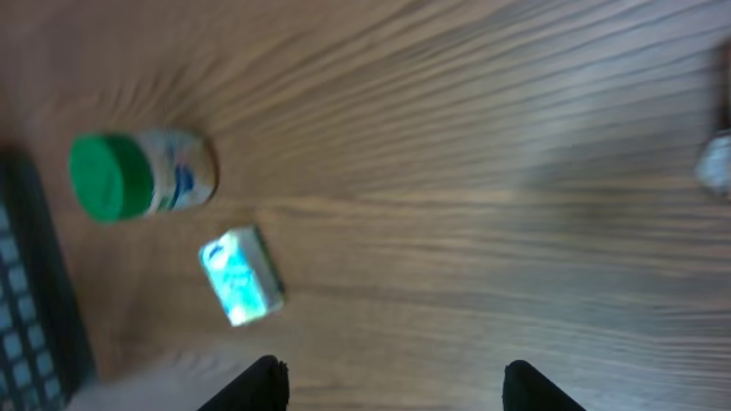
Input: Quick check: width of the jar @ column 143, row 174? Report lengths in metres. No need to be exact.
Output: Maybe 0.06 m.
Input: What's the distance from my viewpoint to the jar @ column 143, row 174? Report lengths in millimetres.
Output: It's roughly 302 mm from the lens.
